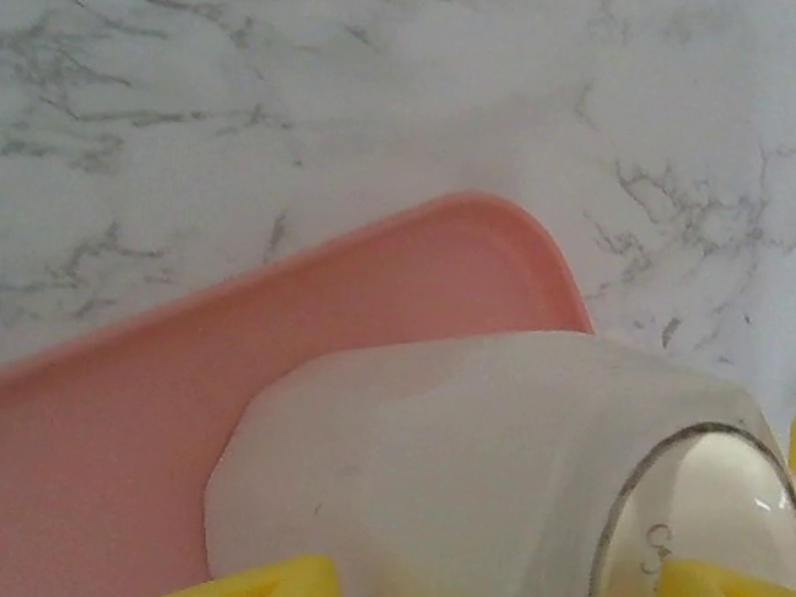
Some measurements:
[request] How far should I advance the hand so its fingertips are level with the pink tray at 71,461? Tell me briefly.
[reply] The approach depth from the fingertips to the pink tray at 71,461 is about 4.9 cm.
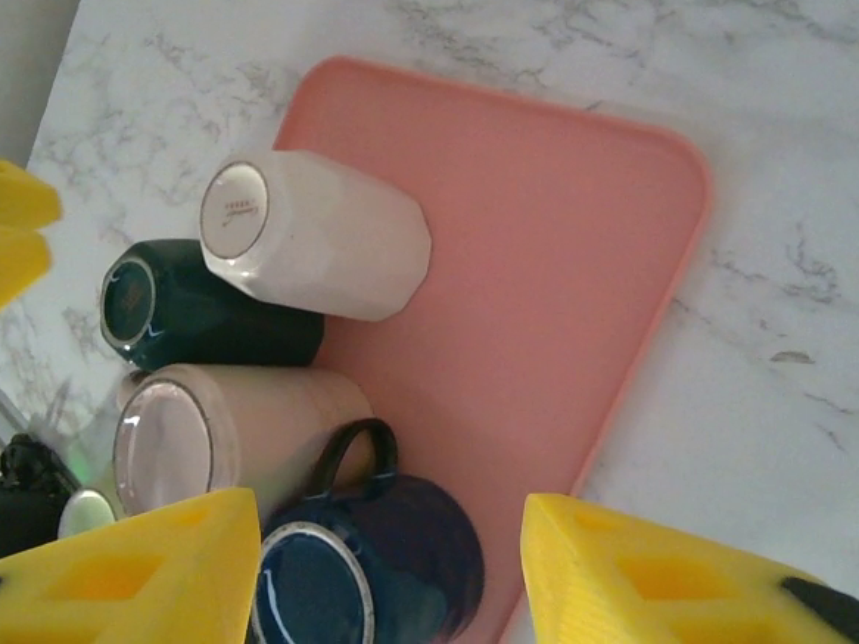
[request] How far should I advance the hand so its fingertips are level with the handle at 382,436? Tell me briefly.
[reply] The approach depth from the fingertips to the handle at 382,436 is about 18.6 cm.
